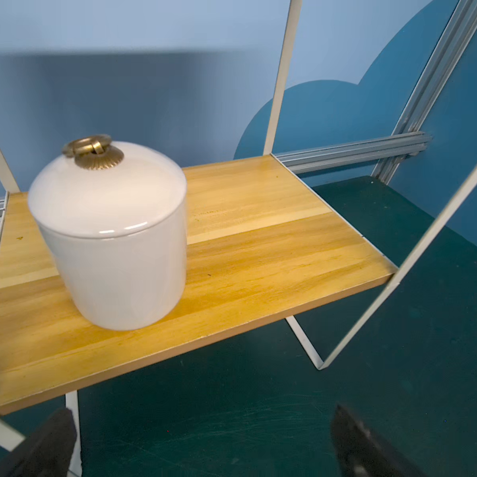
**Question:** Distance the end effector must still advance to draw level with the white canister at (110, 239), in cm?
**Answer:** 4.0 cm

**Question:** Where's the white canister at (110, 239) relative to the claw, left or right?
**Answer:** Left

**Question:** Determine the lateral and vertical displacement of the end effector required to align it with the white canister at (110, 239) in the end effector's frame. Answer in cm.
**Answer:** Left: 3.8 cm / up: 4.5 cm

